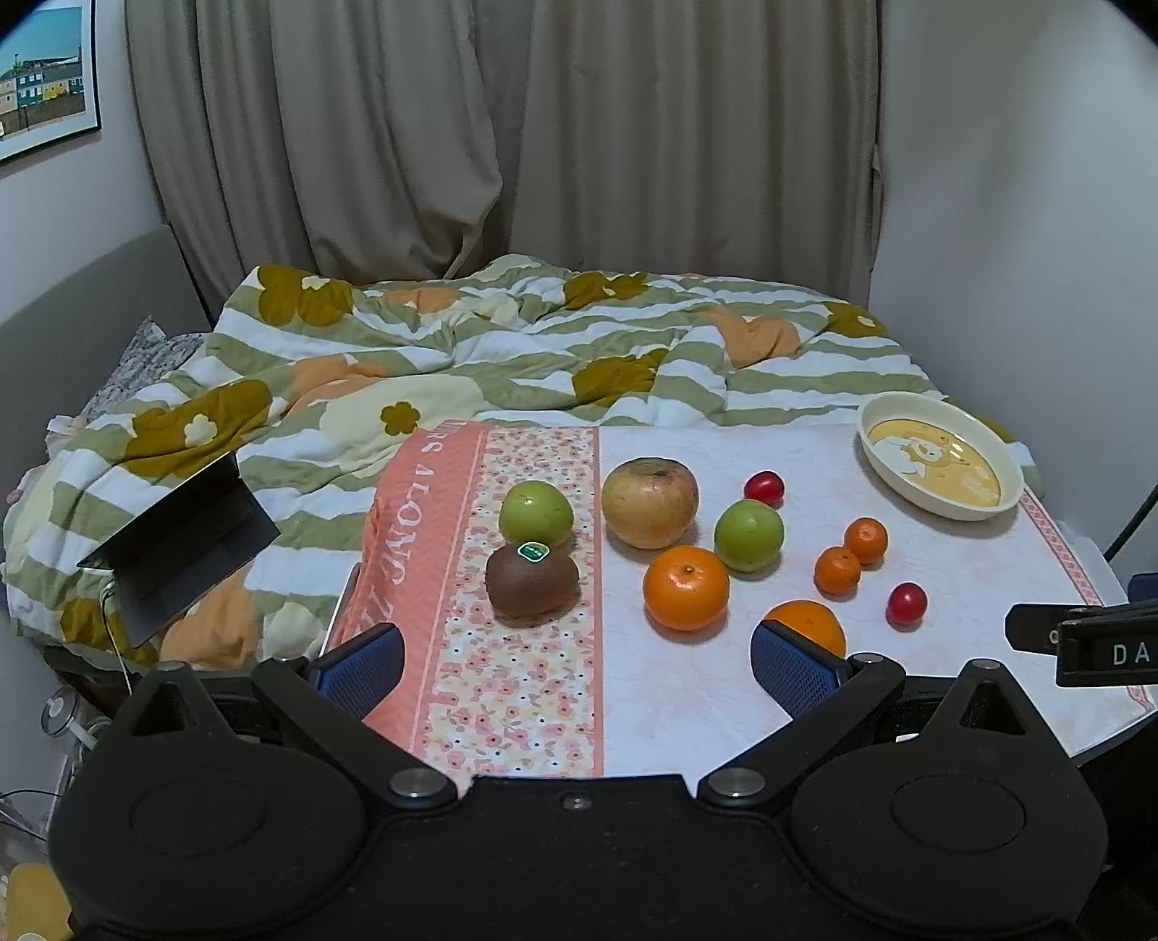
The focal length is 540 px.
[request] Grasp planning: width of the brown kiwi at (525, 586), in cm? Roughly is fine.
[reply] 6 cm
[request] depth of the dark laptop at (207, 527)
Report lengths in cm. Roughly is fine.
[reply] 71 cm
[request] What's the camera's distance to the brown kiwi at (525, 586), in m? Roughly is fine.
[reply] 0.35 m
